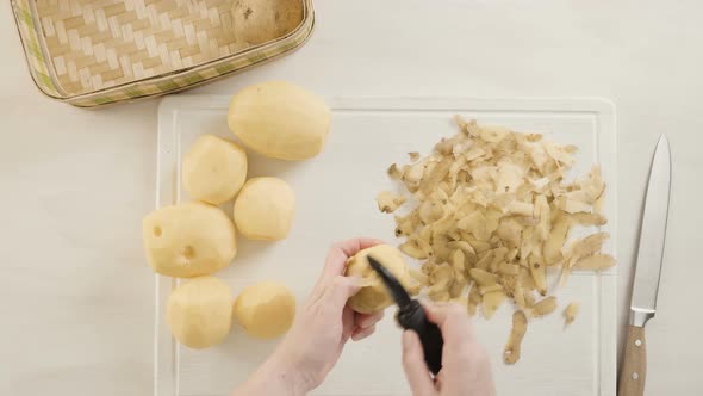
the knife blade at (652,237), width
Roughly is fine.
1 inch.
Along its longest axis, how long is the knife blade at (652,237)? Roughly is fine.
7 inches.
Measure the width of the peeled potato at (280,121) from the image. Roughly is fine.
3 inches.
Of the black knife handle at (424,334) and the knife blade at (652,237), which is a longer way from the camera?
The knife blade.
